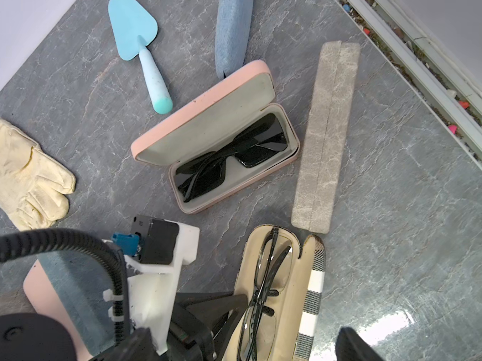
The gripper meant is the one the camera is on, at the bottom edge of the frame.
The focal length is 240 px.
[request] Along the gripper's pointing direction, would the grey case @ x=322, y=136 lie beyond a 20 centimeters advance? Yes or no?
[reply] no
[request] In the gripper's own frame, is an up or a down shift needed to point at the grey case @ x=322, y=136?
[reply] For pointing at the grey case @ x=322, y=136, the required vertical shift in the end effector's frame is up.
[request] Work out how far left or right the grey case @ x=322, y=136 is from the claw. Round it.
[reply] 7 centimeters right to line up with the grey case @ x=322, y=136.
